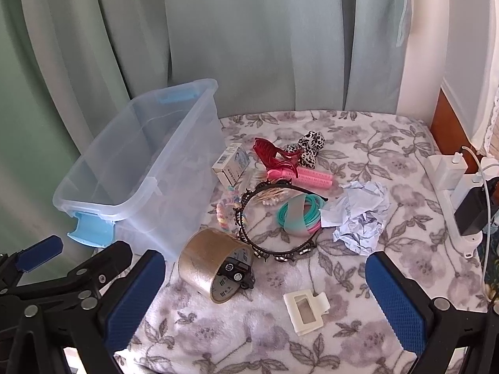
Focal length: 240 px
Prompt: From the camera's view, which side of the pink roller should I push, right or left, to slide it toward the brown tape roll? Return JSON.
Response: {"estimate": "right"}

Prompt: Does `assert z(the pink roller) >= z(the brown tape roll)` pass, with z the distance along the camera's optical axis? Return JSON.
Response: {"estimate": "yes"}

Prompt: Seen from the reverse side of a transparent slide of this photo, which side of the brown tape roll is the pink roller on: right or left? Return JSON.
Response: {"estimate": "left"}

